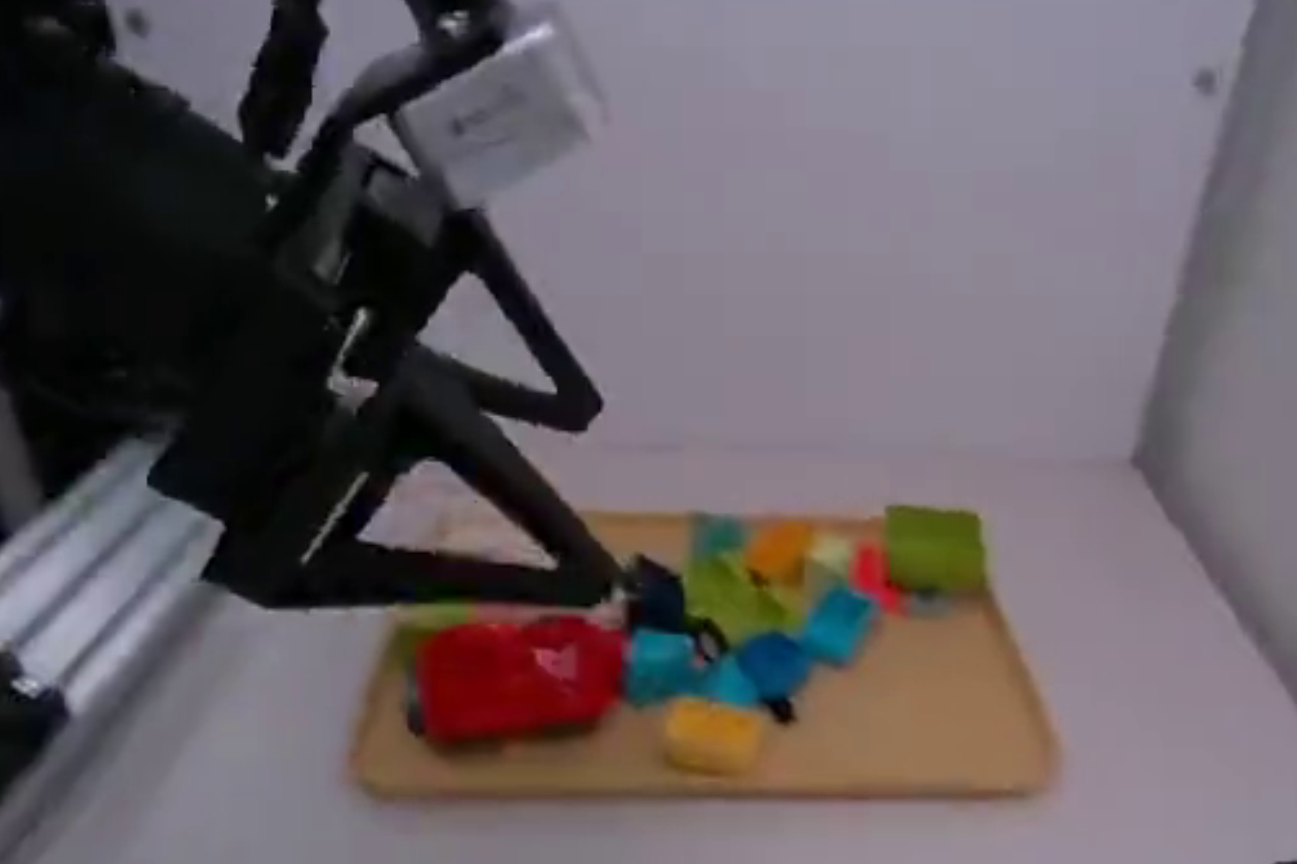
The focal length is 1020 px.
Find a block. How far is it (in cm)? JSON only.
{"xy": [710, 736], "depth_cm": 52.3}
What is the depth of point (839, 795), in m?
0.528
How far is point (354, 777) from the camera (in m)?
0.516
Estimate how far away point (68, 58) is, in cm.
21.1
